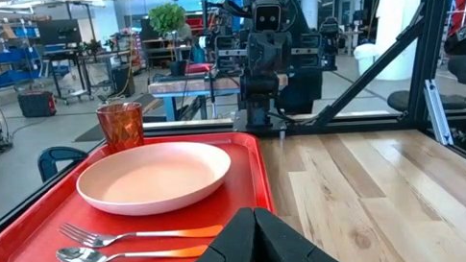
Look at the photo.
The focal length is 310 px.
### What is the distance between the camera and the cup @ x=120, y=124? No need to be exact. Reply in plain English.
In camera coordinates, the cup @ x=120, y=124 has a depth of 61cm.

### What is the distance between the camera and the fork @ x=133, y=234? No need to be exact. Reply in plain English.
In camera coordinates, the fork @ x=133, y=234 has a depth of 41cm.

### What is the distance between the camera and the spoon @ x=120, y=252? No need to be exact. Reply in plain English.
In camera coordinates, the spoon @ x=120, y=252 has a depth of 38cm.

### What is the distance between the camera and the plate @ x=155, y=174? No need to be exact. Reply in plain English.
In camera coordinates, the plate @ x=155, y=174 has a depth of 58cm.

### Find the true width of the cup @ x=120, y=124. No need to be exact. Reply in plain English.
The estimated width of the cup @ x=120, y=124 is 8cm.

